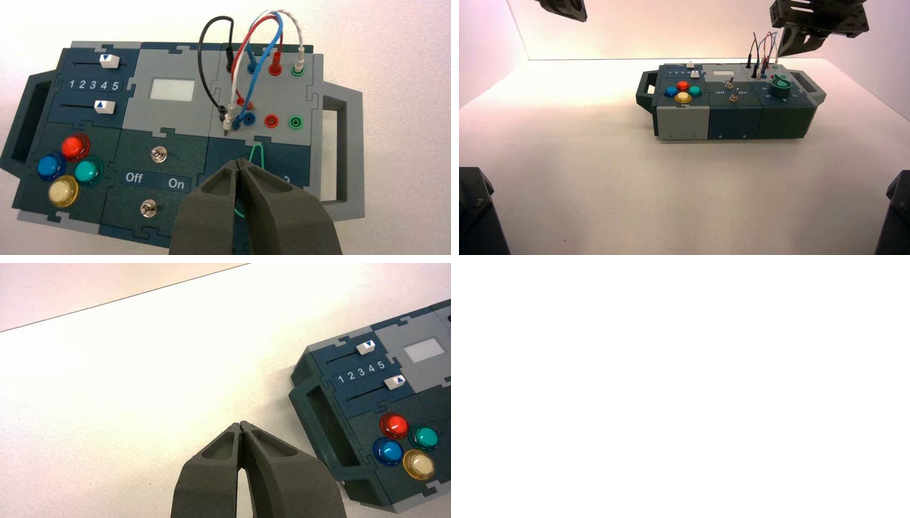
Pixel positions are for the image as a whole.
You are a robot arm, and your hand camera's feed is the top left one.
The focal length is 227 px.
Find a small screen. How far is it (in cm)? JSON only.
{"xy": [172, 89], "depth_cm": 25.4}
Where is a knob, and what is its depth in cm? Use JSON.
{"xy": [256, 153], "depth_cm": 22.0}
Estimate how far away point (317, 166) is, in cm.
21.0
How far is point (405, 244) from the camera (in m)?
0.257
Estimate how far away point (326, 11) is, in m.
0.342
